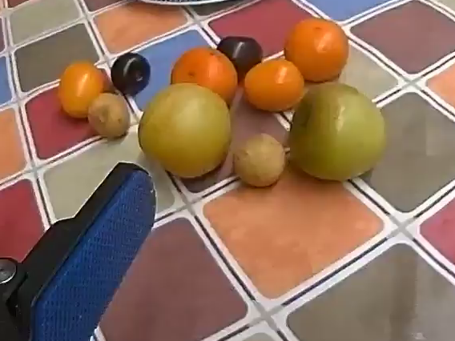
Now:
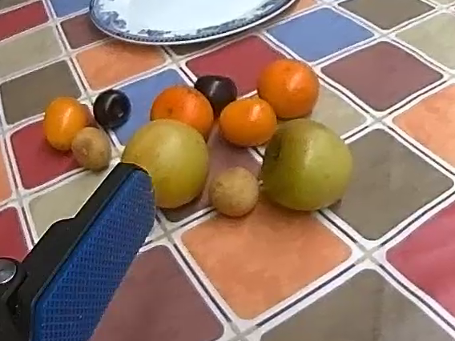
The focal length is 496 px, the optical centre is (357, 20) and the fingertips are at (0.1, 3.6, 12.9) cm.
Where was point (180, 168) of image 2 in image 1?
[201, 136]
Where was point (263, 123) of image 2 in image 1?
[291, 86]
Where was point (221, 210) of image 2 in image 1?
[246, 180]
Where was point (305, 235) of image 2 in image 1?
[335, 206]
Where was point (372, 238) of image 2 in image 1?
[405, 209]
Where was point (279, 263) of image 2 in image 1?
[308, 237]
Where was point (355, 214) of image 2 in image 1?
[387, 183]
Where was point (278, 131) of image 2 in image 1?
[306, 96]
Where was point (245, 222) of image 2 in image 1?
[271, 192]
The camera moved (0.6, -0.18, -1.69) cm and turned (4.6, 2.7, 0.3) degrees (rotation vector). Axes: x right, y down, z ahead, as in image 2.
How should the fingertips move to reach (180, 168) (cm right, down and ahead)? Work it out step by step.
Same point in image 1: (201, 136)
Lens distortion: too large to triangulate
Estimated depth ≈ 24.0 cm
Right of the camera ≈ -9.3 cm
Down from the camera ≈ 7.8 cm
From the fingertips = (right, down, depth) - fingertips = (-9.3, 7.8, 24.0) - (0.1, 3.6, 12.9) = (-9.4, 4.2, 11.1) cm
If I closed now, would that point be between the fingertips? no
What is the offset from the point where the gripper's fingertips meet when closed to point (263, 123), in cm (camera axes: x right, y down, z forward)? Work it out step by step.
Same point in image 1: (291, 86)
Lens distortion: small
With the camera's turn undone = (291, 86) rotated by (-4.6, -2.7, -0.3) degrees = (266, 128)
Parallax in y = 128 - 123 = 5 px, too small to triangulate
Estimated depth ≈ 29.2 cm
Right of the camera ≈ -5.7 cm
Down from the camera ≈ 6.2 cm
From the fingertips = (right, down, depth) - fingertips = (-5.7, 6.2, 29.2) - (0.1, 3.6, 12.9) = (-5.8, 2.6, 16.3) cm
If I closed now, would that point be between the fingertips? no
